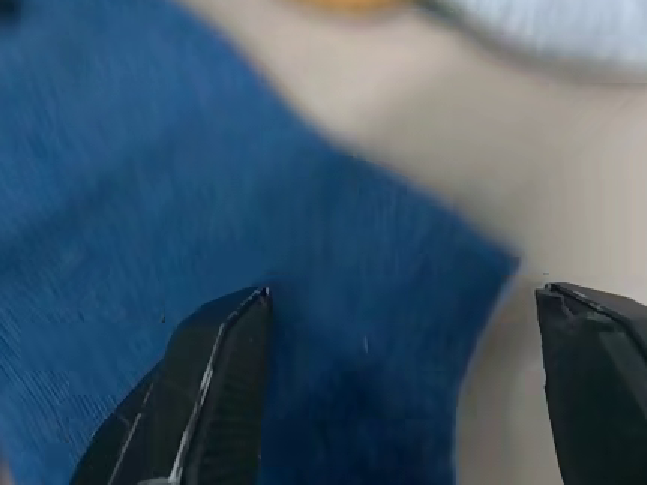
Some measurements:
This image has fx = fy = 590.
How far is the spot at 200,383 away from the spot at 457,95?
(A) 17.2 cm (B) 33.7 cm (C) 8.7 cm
(C)

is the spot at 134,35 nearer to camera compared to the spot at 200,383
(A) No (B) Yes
(A)

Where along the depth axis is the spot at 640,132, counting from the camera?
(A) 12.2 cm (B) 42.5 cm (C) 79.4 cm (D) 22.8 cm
(A)

